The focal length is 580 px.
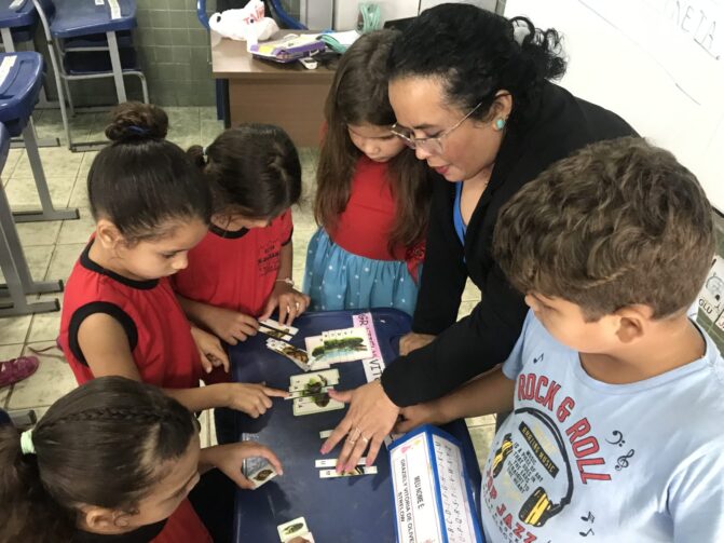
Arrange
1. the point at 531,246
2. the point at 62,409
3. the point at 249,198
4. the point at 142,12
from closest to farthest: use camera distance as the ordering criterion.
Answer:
the point at 531,246, the point at 62,409, the point at 249,198, the point at 142,12

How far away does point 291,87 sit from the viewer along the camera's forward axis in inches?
134

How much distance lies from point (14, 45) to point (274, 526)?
417 cm

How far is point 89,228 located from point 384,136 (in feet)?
8.42

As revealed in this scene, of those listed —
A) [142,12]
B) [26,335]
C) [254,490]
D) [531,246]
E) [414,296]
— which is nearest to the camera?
[531,246]

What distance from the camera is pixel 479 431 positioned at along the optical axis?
2.39 meters

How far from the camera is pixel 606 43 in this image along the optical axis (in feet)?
5.73

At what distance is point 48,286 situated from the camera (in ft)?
9.68

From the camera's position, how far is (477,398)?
1240mm

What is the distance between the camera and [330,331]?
1491 millimetres

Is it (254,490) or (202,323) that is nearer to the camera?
(254,490)

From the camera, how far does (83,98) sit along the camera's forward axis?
15.0 ft

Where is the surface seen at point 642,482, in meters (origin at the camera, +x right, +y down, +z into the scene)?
(0.37, 0.28, 0.77)

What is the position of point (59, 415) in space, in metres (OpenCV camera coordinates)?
(-0.47, 0.22, 0.90)

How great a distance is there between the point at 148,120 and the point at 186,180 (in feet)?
0.54

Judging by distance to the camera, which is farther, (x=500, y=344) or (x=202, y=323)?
(x=202, y=323)

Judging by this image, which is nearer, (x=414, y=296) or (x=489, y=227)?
(x=489, y=227)

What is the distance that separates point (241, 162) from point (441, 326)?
67 cm

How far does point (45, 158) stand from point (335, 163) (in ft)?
10.9

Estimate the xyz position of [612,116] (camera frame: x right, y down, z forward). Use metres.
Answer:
(0.52, -0.32, 1.19)

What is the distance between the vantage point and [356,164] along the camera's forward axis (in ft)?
5.24

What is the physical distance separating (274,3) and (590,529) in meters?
4.01

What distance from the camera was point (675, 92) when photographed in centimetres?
147
